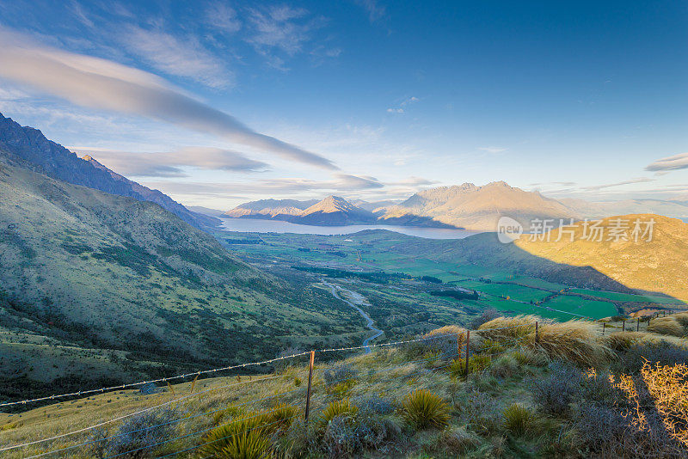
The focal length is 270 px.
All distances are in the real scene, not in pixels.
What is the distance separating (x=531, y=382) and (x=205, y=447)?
7943 millimetres

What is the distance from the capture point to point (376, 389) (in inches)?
308

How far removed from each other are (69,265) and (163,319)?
25247 mm

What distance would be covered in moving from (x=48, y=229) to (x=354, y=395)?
9637 cm

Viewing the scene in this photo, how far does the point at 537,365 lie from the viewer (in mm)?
8914

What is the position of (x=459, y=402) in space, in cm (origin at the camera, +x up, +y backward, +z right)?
(-410, -638, 274)

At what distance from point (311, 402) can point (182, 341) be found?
169 feet

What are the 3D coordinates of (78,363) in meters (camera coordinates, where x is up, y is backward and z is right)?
(-15.00, -30.19, -29.75)

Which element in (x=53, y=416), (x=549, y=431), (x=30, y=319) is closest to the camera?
(x=549, y=431)

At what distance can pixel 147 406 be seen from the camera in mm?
11594

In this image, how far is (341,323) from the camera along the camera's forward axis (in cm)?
7244

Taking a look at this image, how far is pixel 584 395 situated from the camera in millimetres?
5488

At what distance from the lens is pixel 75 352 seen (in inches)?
1236

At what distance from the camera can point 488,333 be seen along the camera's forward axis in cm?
1158

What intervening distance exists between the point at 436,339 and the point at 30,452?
503 inches

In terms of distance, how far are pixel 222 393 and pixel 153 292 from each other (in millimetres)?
69357

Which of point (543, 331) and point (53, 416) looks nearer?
point (543, 331)

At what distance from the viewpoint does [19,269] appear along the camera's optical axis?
5128 cm

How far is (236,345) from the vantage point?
4972 cm

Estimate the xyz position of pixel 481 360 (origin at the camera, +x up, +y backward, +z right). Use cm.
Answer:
(-432, -886, 451)

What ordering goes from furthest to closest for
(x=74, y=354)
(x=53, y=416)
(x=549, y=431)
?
(x=74, y=354) > (x=53, y=416) > (x=549, y=431)

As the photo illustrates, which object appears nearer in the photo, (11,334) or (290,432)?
(290,432)

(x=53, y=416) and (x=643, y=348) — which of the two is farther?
(x=53, y=416)
